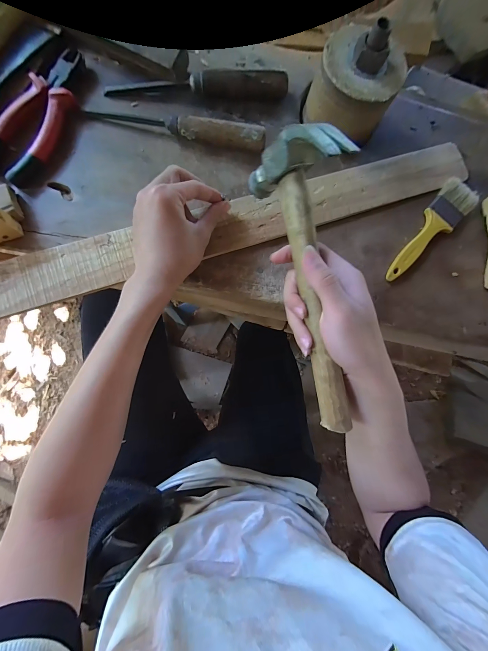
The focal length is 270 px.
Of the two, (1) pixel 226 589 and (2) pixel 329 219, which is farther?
(2) pixel 329 219

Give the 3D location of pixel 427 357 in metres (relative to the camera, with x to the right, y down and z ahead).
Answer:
(0.305, 0.053, 0.444)

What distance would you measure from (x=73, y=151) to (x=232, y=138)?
0.20 metres

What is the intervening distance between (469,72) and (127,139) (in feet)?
6.57

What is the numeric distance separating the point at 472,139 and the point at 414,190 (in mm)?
138

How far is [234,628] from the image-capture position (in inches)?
9.16

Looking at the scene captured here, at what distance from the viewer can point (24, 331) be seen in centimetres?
106.4

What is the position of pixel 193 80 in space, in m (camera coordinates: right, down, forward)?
(-0.065, -0.312, 0.340)

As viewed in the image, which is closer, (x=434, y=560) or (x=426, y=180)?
(x=434, y=560)

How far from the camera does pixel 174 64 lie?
13.13 inches

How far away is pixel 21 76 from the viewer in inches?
12.86

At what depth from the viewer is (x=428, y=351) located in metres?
0.45

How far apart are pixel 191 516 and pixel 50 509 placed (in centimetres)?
18.0

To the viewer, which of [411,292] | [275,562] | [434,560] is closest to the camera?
[434,560]

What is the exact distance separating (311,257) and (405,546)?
32.5cm

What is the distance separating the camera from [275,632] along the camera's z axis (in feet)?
0.74

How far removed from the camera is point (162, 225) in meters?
0.26

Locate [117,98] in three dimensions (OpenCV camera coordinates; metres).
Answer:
(-0.164, -0.294, 0.347)

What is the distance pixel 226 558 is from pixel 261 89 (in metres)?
0.59

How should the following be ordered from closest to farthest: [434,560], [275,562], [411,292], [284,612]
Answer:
[284,612], [434,560], [275,562], [411,292]

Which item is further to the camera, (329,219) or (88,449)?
(329,219)

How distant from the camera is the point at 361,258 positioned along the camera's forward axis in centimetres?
35.5

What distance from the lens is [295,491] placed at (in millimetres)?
440
